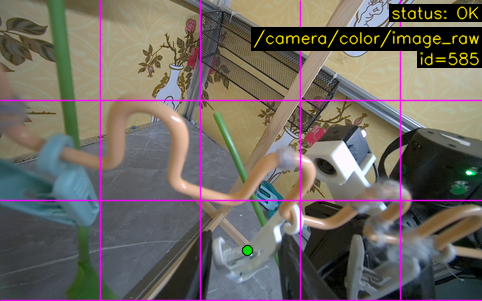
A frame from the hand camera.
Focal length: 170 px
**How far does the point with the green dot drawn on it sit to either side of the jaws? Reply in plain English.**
0.3 centimetres right, roughly.

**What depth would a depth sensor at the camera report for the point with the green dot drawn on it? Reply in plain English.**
8.8 centimetres from the camera.

